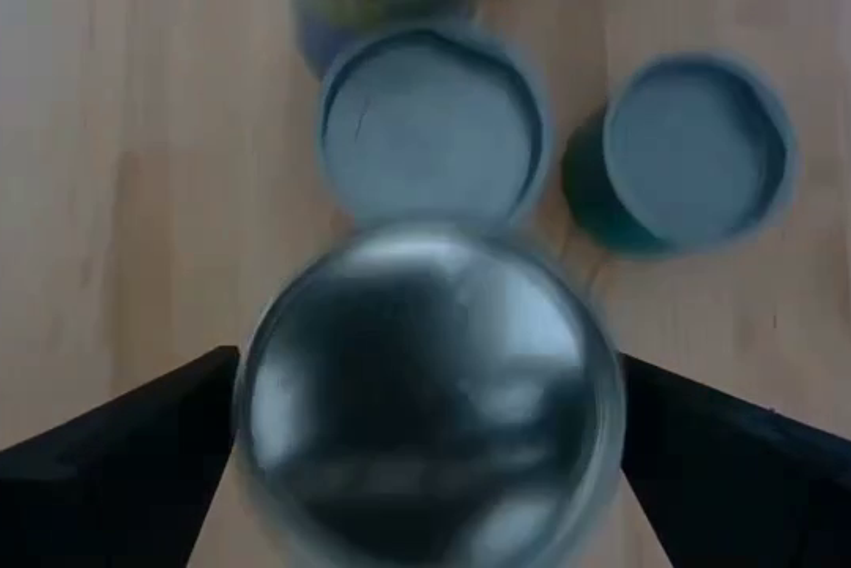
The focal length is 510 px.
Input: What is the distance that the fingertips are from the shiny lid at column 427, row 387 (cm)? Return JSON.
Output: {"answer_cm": 2.5}
